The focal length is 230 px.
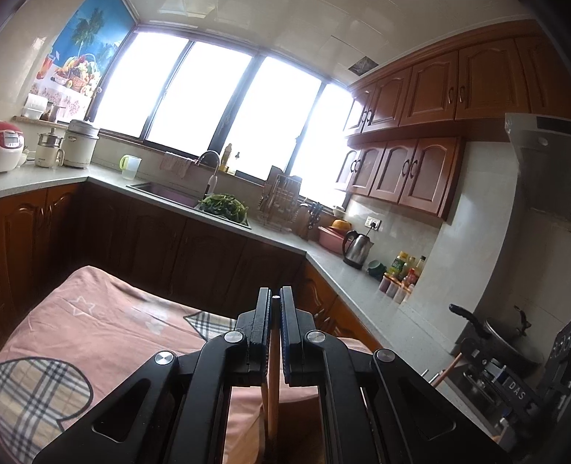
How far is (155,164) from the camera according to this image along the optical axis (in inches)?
59.01

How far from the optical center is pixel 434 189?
90.5cm

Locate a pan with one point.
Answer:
[504,336]

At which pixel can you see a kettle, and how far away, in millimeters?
(357, 244), 1474 millimeters

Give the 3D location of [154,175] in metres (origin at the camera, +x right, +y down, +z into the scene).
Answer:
(-1.007, -0.444, 1.513)

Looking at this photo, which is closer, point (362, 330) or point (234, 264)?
point (362, 330)

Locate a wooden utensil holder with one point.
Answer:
(295, 432)

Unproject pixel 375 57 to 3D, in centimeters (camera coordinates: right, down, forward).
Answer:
(68.4, -128.3, 120.0)

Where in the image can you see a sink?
(166, 189)

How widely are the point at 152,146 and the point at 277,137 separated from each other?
110.0 centimetres

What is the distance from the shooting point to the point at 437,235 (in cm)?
109.8

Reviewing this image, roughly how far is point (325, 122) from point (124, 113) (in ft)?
6.237

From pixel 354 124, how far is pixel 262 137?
0.792 meters

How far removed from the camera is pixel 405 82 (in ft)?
3.517

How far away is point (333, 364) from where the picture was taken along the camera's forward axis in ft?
0.190

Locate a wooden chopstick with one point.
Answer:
[273, 391]

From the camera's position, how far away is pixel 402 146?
118.2 centimetres

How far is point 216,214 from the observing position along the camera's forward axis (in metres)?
1.346

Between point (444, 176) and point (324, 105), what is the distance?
1.484 m

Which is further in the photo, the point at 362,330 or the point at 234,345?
the point at 362,330

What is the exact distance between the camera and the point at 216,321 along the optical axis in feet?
1.552

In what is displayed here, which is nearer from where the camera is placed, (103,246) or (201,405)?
(201,405)
